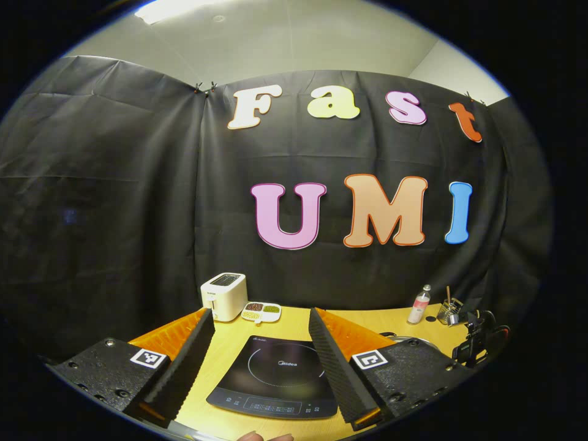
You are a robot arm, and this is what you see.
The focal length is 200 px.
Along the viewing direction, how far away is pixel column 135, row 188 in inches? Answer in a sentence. Pixel column 135, row 188 sits 22.0 in from the camera.
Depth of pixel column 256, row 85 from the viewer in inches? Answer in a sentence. In this image, the depth of pixel column 256, row 85 is roughly 32.9 in.
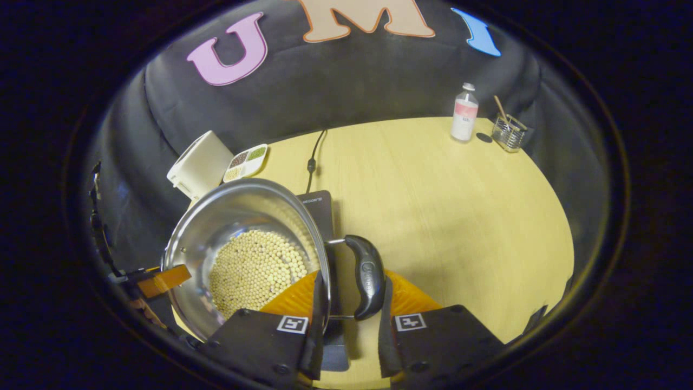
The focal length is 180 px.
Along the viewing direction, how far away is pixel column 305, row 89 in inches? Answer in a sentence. Pixel column 305, row 89 sits 15.5 in from the camera.
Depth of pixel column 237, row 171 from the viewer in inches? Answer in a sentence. In this image, the depth of pixel column 237, row 171 is roughly 17.7 in.
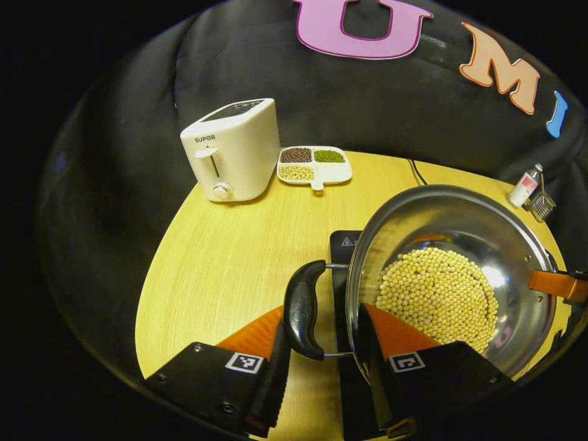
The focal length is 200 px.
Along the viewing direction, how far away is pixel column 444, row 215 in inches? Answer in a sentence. Pixel column 444, row 215 sits 6.2 in from the camera.
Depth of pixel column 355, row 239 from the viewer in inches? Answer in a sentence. In this image, the depth of pixel column 355, row 239 is roughly 8.5 in.
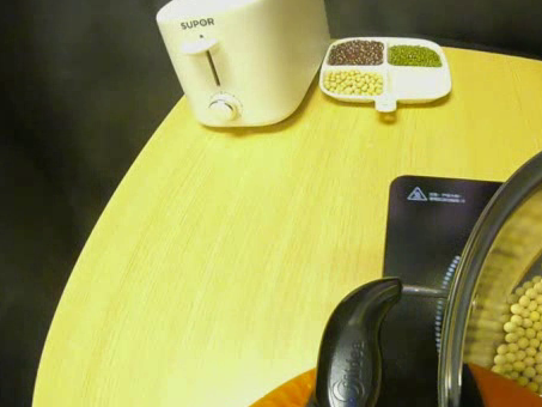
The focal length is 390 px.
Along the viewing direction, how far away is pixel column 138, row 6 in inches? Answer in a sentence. Pixel column 138, row 6 sits 18.8 in from the camera.
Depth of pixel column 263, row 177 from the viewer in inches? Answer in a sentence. In this image, the depth of pixel column 263, row 177 is roughly 13.8 in.
